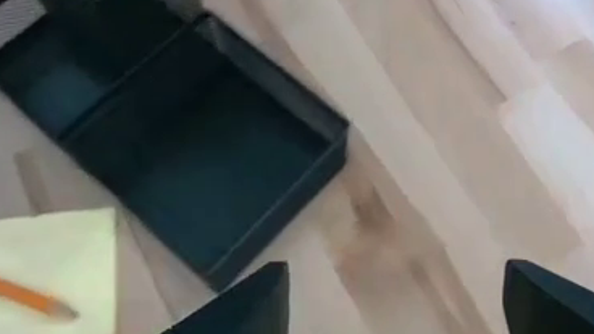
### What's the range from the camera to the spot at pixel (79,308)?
About 283 mm

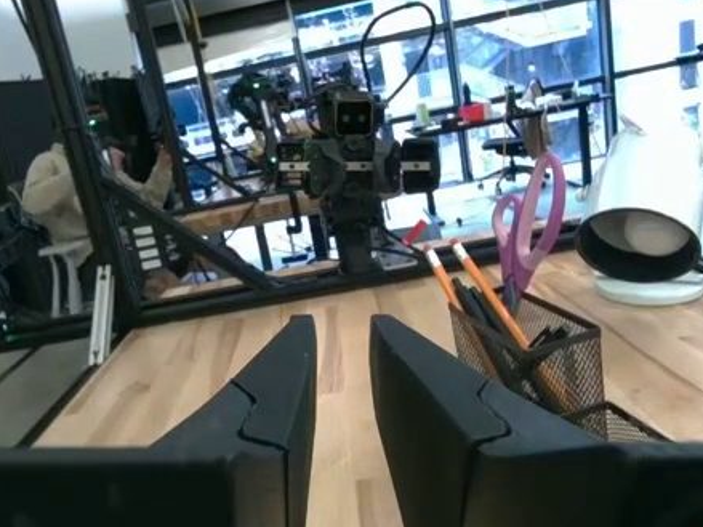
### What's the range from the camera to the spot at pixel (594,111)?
About 4696 mm

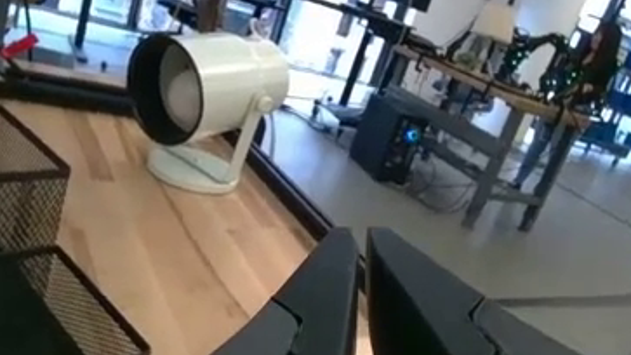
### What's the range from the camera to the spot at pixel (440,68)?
About 3476 mm

